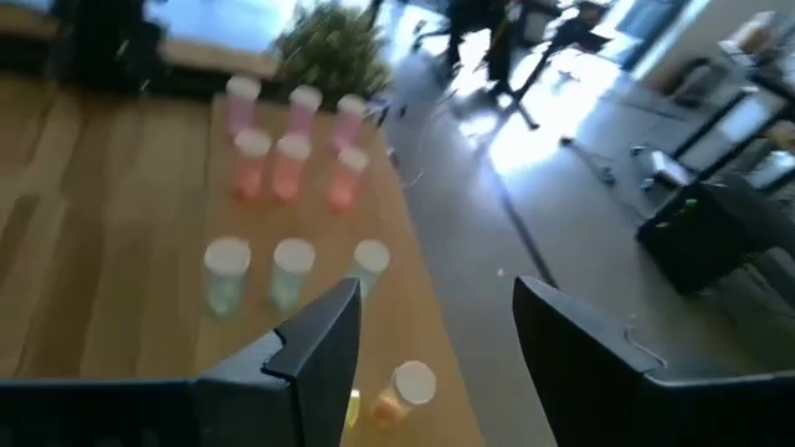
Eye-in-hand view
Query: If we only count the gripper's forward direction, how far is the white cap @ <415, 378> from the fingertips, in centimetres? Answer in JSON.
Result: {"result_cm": 10.1}
